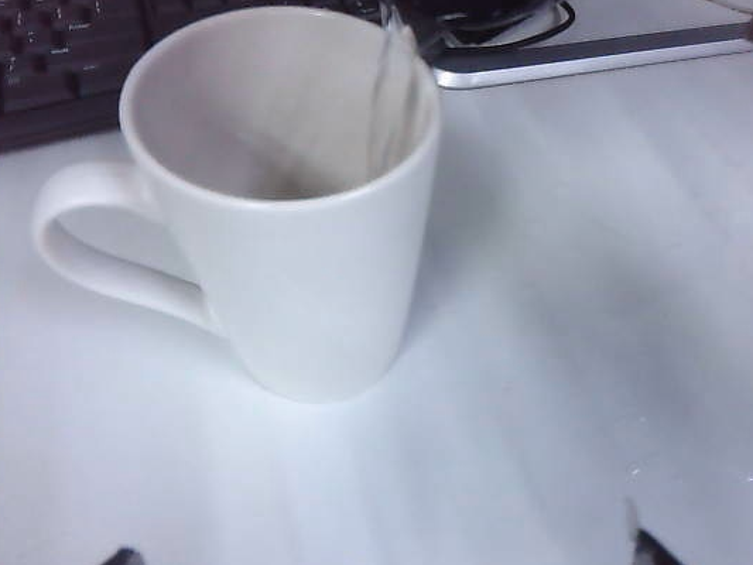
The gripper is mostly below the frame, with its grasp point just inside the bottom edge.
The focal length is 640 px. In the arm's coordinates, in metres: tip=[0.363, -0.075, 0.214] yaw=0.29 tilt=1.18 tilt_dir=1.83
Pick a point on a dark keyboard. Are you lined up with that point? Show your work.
Dark keyboard: at (68, 34)
Spot straight below the gripper: below the picture
Offset right in the picture: about -0.182 m
Offset up in the picture: about 0.282 m
Picture right, in the arm's axes = (cos(yaw), sin(yaw)) = (cos(0.29), sin(0.29)) = (0.958, 0.286)
Picture up, in the arm's axes = (-sin(yaw), cos(yaw)) = (-0.286, 0.958)
Move = offset right * picture right + offset up * picture up = -0.182 * (0.958, 0.286) + 0.282 * (-0.286, 0.958) = (-0.255, 0.218) m
Goal = tip + move = (0.363, -0.075) + (-0.255, 0.218) = (0.108, 0.143) m
Length of the move = sqrt((-0.255)^2 + 0.218^2) = 0.335 m
Lined up (within 0.02 m)? 0.335 >= 0.02, so no
